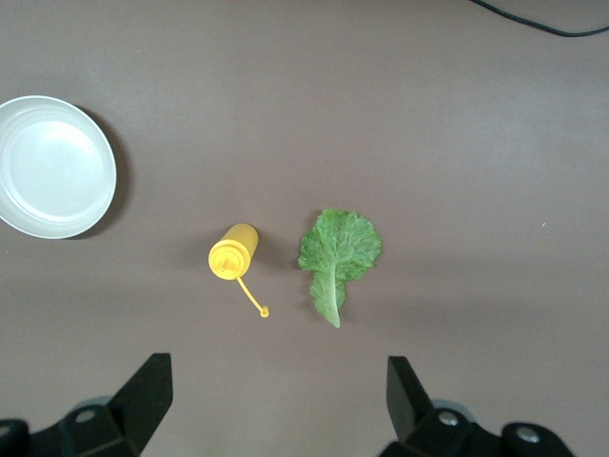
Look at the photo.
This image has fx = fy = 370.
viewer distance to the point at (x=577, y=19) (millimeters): 515
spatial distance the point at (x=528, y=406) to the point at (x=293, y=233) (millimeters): 495
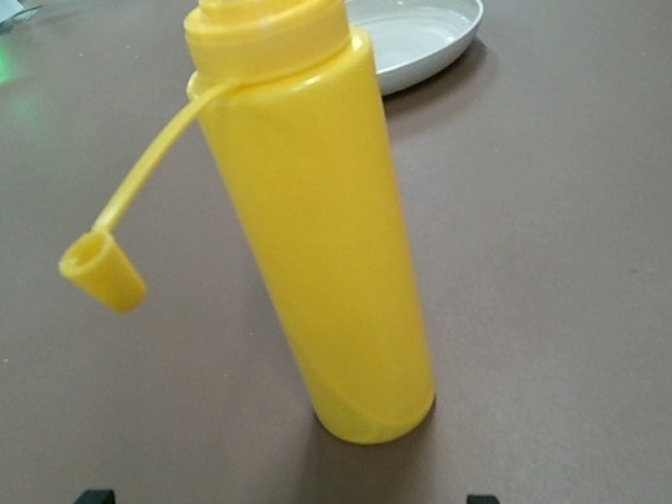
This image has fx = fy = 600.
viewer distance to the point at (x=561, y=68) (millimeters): 415
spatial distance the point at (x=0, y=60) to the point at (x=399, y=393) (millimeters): 880
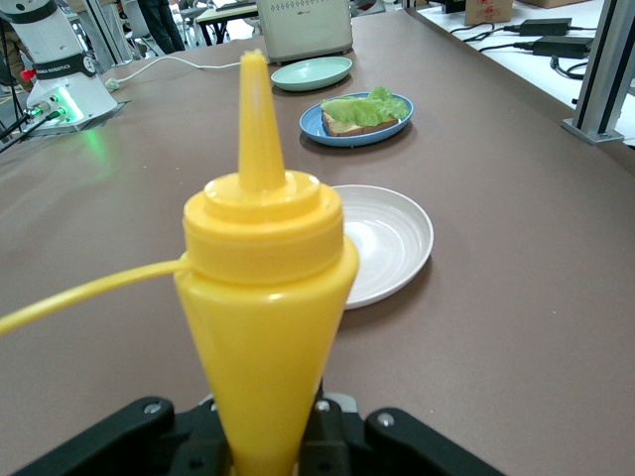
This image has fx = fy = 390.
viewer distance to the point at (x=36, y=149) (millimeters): 867
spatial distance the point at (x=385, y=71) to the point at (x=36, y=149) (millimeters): 825
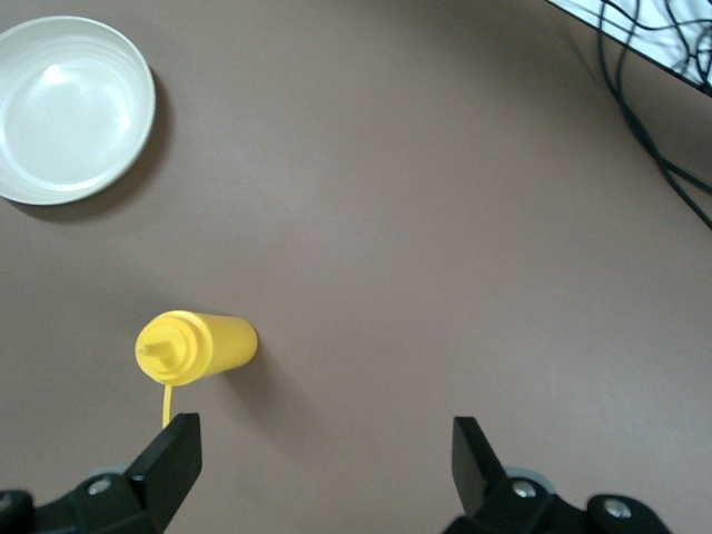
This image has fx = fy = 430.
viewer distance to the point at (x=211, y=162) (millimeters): 436
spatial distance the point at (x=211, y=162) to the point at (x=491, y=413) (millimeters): 364
